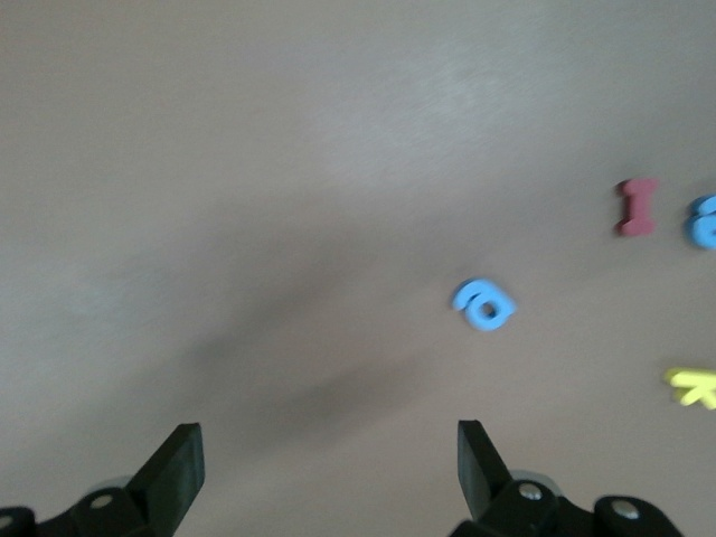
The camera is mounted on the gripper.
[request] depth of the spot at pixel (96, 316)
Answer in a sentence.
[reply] The range from the camera to the spot at pixel (96, 316) is 25.7 cm.
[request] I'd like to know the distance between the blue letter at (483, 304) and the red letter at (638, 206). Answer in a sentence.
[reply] The direct distance between the blue letter at (483, 304) and the red letter at (638, 206) works out to 10.3 cm.
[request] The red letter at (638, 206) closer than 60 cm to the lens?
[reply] Yes.
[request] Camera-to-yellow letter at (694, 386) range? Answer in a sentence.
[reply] The camera depth at the yellow letter at (694, 386) is 26.7 cm.
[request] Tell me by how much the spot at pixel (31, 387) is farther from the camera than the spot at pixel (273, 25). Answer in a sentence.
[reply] The spot at pixel (31, 387) sits deeper in the scene than the spot at pixel (273, 25), by 3.5 cm.
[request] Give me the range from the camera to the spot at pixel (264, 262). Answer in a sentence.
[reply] From the lens, the spot at pixel (264, 262) is about 25.3 cm away.
